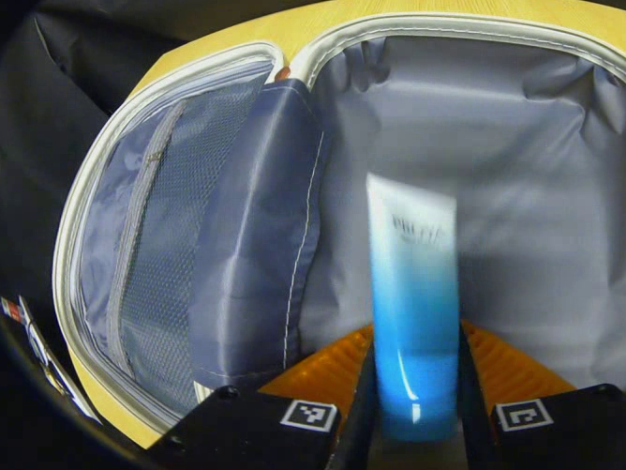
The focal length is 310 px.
Kindly provide the distance between the point at [355, 12] and the point at [216, 137]. In centimeters, please.
Answer: 26.3cm
Length of the straight line joining the point at [257, 72] and the point at [520, 305] in centimeters?
Answer: 22.9cm
What's the camera depth reading for the point at [257, 72] in centimeters?
Answer: 17.8cm
